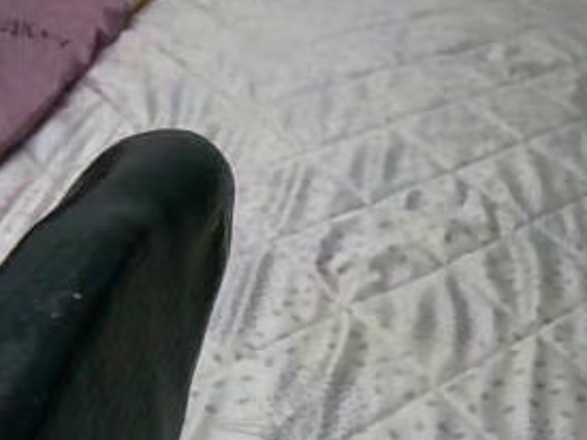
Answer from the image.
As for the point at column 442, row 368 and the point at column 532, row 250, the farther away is the point at column 532, row 250.
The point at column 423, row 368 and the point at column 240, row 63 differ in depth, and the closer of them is the point at column 423, row 368.
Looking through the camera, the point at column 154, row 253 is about 8.1 centimetres away.
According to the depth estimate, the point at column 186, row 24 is 101.9 centimetres from the camera.
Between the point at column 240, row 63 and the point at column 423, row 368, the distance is 46.2 centimetres.
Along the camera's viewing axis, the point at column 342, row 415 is 57.3 centimetres out.
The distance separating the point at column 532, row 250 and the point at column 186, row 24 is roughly 51.6 centimetres.
